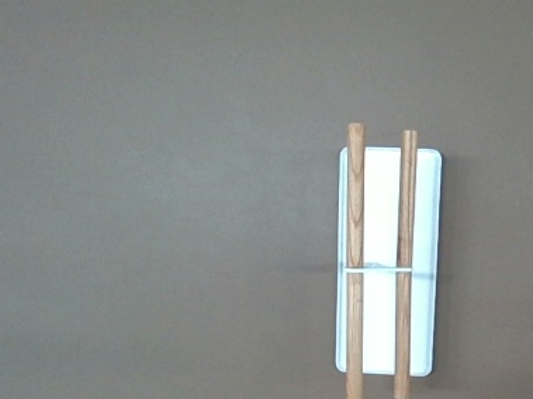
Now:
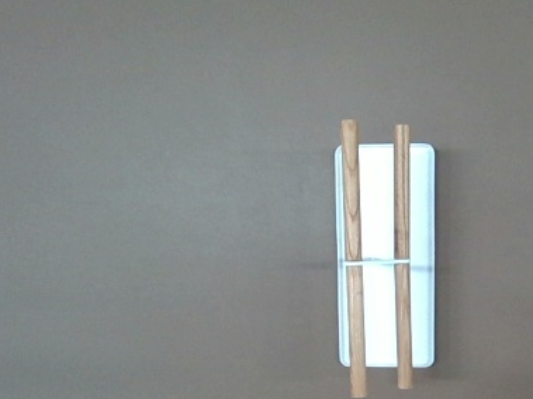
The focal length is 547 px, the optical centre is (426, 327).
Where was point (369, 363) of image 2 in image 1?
[366, 370]
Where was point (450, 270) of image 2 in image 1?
[452, 278]
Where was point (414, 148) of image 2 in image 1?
[421, 153]
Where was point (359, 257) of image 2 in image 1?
[360, 264]
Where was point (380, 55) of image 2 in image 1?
[390, 57]
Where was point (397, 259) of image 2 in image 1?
[399, 267]
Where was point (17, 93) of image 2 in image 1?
[17, 77]
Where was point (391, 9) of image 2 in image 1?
[404, 10]
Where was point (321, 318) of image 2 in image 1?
[318, 321]
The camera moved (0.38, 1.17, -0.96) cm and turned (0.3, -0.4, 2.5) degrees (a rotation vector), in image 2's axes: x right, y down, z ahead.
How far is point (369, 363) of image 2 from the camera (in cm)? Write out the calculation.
Same point in image 1: (366, 370)
Lens distortion: small
With the camera's turn undone = (366, 370) rotated by (-0.3, 0.4, -2.5) degrees = (372, 375)
Shift in y = 375 - 363 = 12 px
Pixels from centre = 375 - 327 = 48 px
Depth = (focal length × move down - pixels from centre × move ahead) / shift = (547 × 1.17 - 48 × (-0.96)) / 12 = (639.99 - (-46.08)) / 12 = 686.07 / 12 = 57.2 cm
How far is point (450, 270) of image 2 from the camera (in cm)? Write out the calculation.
Same point in image 1: (452, 278)
Lens distortion: small
With the camera's turn undone = (452, 278) rotated by (-0.3, 0.4, -2.5) degrees = (454, 280)
Shift in y = 280 - 270 = 10 px
Pixels from centre = 280 - 327 = -47 px
Depth = (focal length × move down - pixels from centre × move ahead) / shift = (547 × 1.17 - (-47) × (-0.96)) / 10 = (639.99 - 45.12) / 10 = 594.87 / 10 = 59.5 cm
